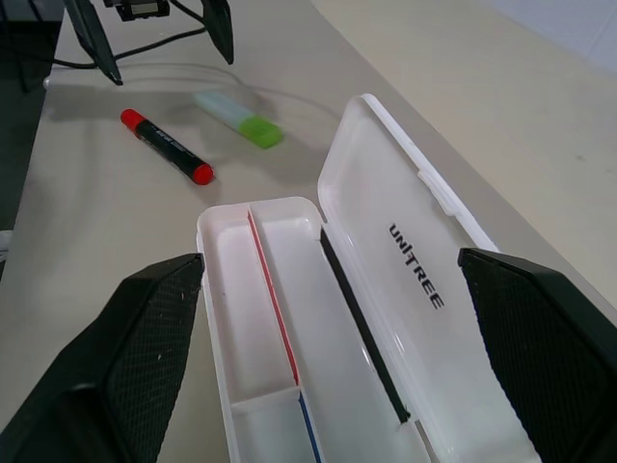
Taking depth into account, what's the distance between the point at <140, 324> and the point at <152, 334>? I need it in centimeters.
0.5cm
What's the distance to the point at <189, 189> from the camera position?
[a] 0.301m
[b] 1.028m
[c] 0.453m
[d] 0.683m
[a]
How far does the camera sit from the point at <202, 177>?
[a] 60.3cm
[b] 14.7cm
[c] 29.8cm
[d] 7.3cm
[c]
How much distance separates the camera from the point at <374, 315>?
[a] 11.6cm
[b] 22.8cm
[b]
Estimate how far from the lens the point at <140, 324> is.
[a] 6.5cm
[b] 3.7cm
[a]
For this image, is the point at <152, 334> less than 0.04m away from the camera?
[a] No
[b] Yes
[a]
